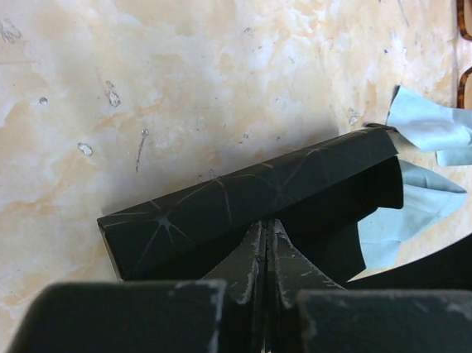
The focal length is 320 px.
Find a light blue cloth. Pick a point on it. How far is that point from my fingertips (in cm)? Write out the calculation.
Where the fingertips would meet: at (267, 227), depth ≈ 14.9 cm
Light blue cloth: at (464, 135), depth ≈ 25.4 cm
Ahead = object depth - fingertip depth = 25.4 - 14.9 = 10.5 cm
Right of the fingertips ≈ 15.7 cm
Down from the fingertips ≈ -5.9 cm
Straight-line distance = √(ahead² + right² + down²) = √(10.5² + 15.7² + (-5.9)²) = 19.8 cm
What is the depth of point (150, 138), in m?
0.146
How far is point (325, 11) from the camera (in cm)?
20.2
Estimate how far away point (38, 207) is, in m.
0.123
